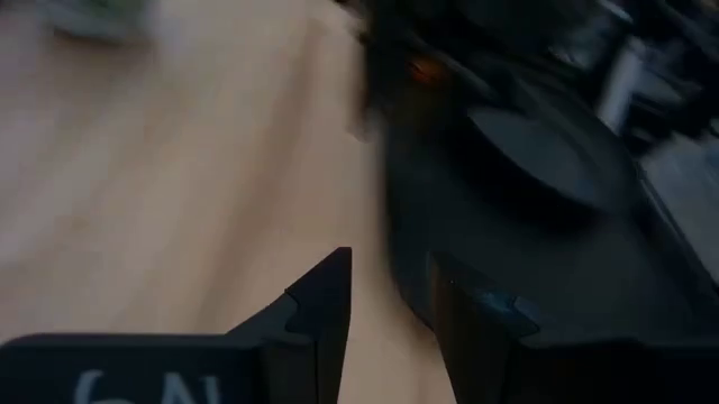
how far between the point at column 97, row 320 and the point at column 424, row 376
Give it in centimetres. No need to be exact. approximately 19 cm
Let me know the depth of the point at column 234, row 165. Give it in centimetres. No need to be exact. approximately 28 cm
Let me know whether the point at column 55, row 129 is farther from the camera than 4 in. yes
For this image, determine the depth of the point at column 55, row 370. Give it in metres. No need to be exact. approximately 0.03 m
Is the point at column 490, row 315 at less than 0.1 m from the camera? yes
